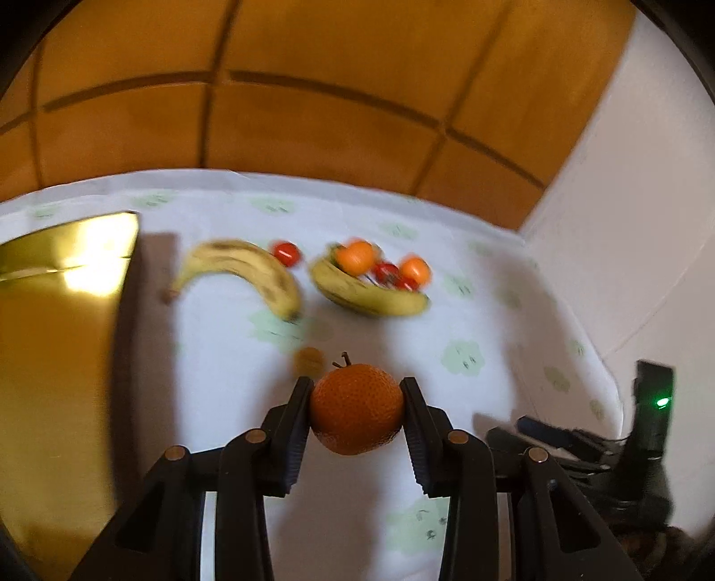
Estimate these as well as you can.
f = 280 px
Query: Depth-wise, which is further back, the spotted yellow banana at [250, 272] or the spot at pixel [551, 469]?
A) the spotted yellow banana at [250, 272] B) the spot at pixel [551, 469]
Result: A)
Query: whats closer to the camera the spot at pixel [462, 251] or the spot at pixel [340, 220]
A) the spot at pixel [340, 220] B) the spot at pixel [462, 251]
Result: A)
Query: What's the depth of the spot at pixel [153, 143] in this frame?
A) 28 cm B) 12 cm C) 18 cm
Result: A)
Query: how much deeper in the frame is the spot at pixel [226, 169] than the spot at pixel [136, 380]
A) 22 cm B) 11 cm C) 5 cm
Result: A)
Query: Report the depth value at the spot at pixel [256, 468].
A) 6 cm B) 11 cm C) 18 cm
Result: A)
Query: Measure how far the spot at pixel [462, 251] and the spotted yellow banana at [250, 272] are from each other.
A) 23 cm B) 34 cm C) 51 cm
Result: B)
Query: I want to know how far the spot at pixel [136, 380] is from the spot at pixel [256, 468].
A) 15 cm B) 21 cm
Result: A)
